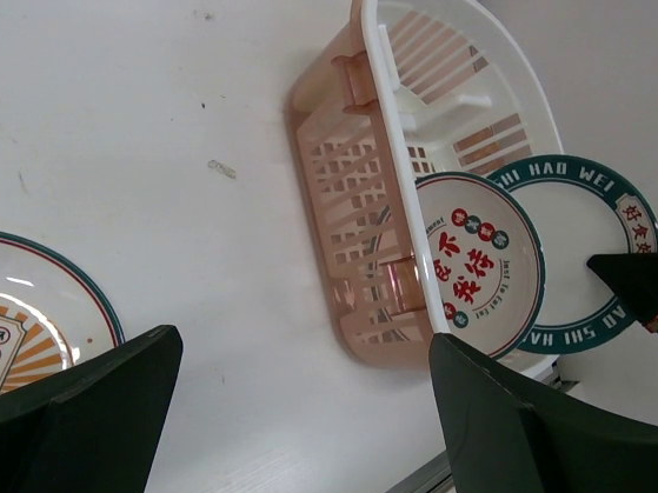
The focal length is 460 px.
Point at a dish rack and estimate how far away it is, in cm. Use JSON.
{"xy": [424, 87], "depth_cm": 60.9}
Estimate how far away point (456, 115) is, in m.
0.595
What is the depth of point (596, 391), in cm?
83.2
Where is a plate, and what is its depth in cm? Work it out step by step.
Position in the image: (584, 208)
Edge pixels: (566, 156), (600, 343)
Apparent span = √((600 − 566)² + (343 − 156)²) = 190 px
Real span ≈ 18.3 cm
Depth = focal length × real span ÷ apparent span = 460 × 18.3 ÷ 190 = 44.3 cm
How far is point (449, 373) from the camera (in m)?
0.128
